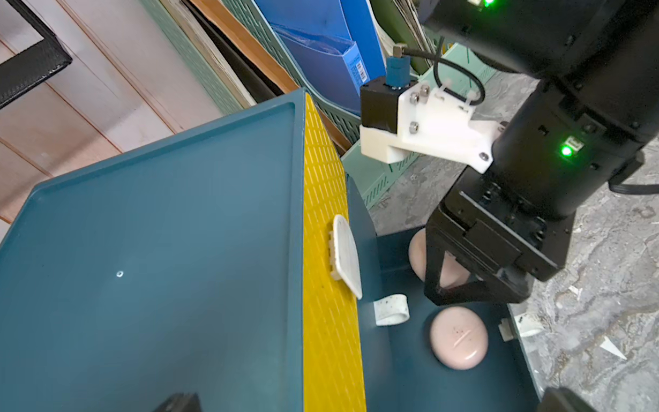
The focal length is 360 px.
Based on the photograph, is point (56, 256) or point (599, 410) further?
point (599, 410)

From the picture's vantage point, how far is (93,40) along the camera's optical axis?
1.434 ft

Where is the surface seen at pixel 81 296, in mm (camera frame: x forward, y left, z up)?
(188, 117, -40)

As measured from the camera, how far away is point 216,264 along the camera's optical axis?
164 mm

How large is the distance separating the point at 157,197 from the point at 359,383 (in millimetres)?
141

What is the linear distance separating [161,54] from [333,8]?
0.259 meters

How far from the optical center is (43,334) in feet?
0.603

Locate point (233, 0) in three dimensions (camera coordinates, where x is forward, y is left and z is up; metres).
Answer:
(0.433, 0.109, 0.226)

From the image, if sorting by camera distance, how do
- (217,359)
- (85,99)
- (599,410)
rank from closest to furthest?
(217,359) < (599,410) < (85,99)

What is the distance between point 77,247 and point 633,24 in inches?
10.72

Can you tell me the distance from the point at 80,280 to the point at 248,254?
9.6 centimetres

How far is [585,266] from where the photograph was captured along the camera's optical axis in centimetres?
29.9

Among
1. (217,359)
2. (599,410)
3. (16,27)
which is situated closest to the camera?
(217,359)

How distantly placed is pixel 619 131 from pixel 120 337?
22.3cm

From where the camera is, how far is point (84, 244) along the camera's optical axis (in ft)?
0.696

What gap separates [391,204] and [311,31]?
0.645 ft

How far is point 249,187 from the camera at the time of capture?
184 millimetres

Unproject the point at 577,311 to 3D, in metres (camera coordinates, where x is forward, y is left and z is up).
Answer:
(0.284, -0.211, -0.083)

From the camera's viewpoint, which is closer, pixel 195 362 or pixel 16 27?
pixel 195 362

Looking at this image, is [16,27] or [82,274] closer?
[82,274]

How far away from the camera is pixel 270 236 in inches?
6.31

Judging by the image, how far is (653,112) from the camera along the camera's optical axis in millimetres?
124

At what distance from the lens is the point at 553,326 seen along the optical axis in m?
0.286
